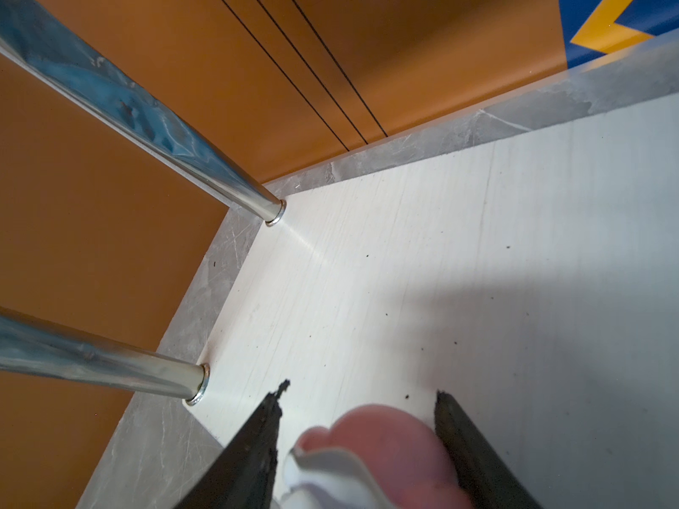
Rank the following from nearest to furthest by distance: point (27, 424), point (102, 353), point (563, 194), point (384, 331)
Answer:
1. point (563, 194)
2. point (384, 331)
3. point (102, 353)
4. point (27, 424)

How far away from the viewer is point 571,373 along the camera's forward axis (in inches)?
3.67

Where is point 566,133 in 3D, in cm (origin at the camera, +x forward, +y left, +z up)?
(13.0, -11.0, 5.5)

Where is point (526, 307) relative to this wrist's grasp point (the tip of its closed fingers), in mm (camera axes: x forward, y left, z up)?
(15, -70, 28)

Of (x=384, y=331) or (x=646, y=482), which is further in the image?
(x=384, y=331)

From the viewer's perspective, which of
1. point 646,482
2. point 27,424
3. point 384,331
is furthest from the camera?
point 27,424

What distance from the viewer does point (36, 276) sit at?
46.5 cm

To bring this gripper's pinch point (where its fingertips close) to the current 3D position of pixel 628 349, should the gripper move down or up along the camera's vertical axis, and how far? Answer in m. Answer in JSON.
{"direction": "up", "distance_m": 0.019}

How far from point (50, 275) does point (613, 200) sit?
67.0 cm

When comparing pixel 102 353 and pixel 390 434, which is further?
pixel 102 353

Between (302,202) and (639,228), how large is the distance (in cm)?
23.4

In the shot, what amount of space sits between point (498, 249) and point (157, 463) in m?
0.44

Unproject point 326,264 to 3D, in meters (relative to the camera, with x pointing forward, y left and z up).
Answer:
(0.208, 0.009, -0.006)

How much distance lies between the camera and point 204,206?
2.078ft

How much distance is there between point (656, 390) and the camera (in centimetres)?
7.9

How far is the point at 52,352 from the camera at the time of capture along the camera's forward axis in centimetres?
18.8

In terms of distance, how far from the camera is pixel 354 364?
0.505 feet

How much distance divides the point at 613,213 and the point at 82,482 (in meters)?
0.73

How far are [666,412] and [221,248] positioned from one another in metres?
0.57

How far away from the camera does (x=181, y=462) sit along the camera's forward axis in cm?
33.1

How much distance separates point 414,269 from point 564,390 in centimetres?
8.0

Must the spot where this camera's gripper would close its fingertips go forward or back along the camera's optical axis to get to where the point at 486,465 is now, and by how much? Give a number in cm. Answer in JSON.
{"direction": "back", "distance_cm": 3.2}

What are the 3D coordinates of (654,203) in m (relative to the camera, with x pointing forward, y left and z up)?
(0.097, -0.115, 0.018)

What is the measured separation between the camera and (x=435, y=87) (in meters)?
0.31

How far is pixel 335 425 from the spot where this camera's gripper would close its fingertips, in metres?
0.01

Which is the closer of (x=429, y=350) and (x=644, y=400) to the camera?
(x=644, y=400)

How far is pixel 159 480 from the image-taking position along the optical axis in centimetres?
34.1
